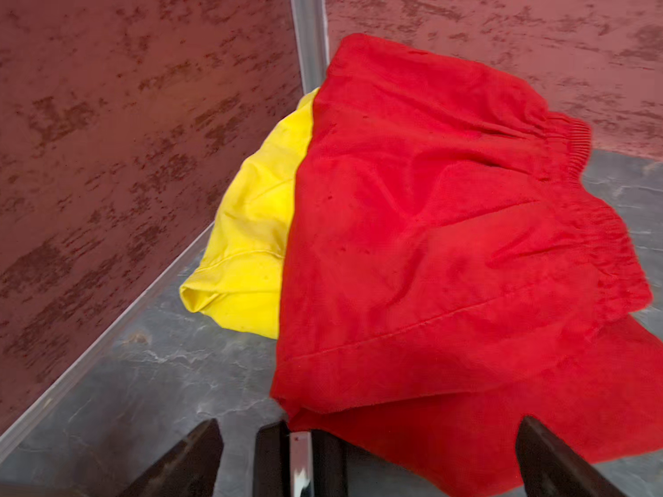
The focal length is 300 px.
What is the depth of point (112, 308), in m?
0.287
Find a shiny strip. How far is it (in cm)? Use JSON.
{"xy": [300, 474], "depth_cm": 15.1}
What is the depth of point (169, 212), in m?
0.316
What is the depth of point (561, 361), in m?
0.187
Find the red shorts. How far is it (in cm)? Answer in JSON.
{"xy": [452, 253], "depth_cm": 18.1}
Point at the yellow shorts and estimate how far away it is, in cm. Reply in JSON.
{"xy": [249, 239], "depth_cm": 23.2}
